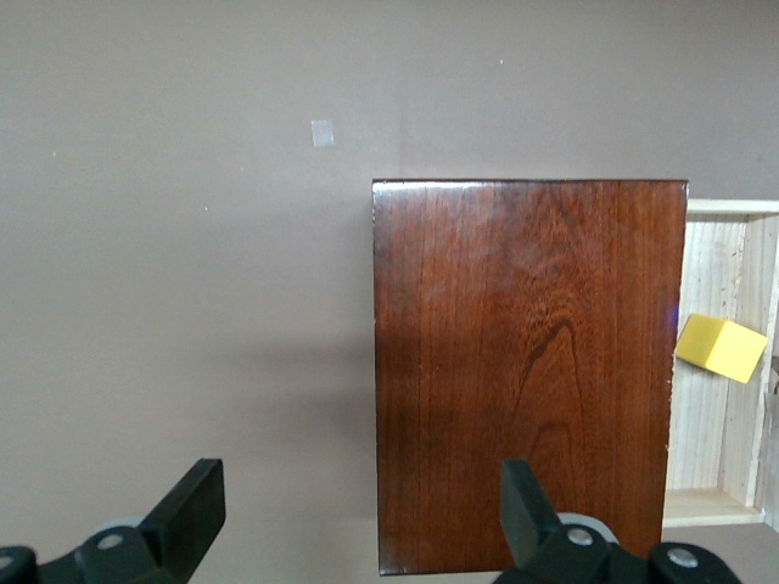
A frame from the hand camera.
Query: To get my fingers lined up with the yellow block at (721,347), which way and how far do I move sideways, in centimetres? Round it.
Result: 32 cm right
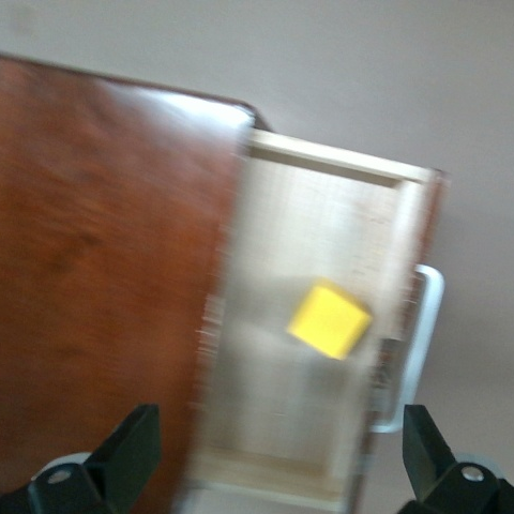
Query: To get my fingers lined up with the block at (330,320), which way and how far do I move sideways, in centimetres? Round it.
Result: 3 cm right
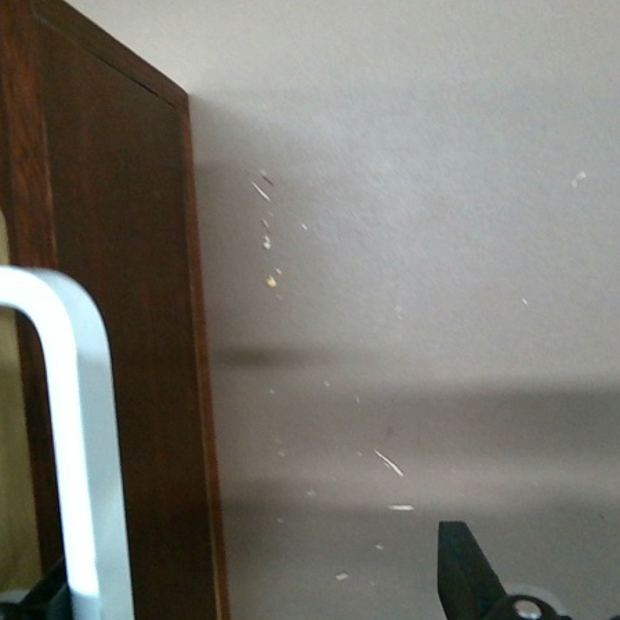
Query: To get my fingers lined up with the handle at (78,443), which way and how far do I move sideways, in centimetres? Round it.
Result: 4 cm left
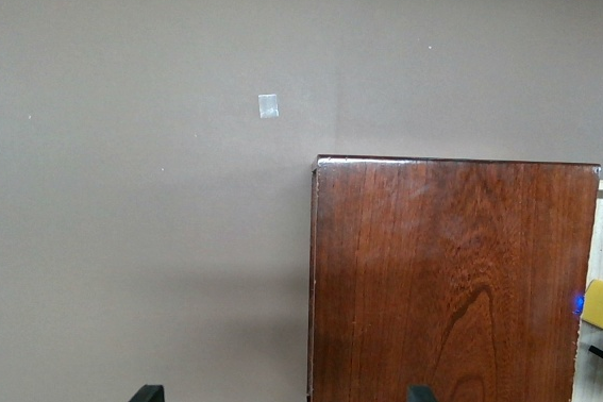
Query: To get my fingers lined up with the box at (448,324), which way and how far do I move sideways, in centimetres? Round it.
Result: 14 cm right
